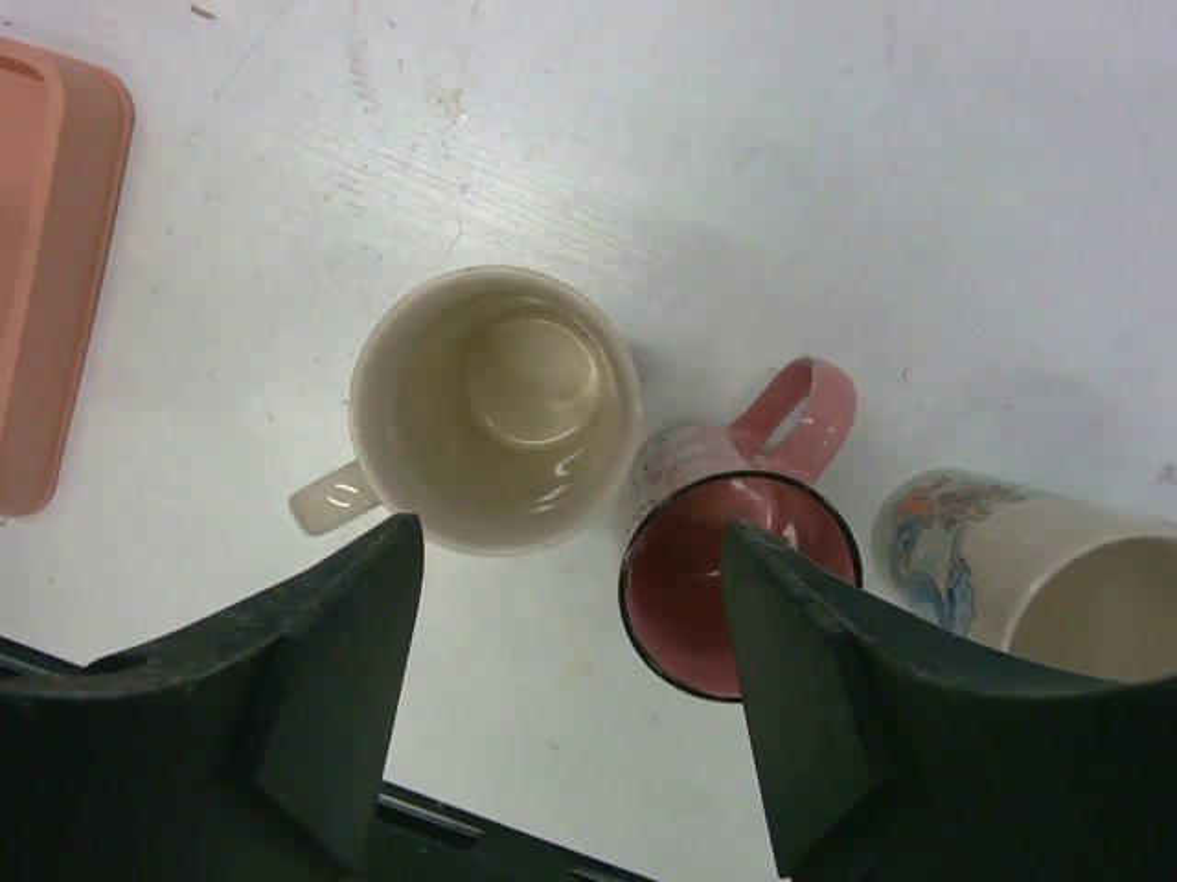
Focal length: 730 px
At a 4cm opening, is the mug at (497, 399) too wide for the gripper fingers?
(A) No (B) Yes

(B)

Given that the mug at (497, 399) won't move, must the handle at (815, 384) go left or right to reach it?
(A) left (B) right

(A)

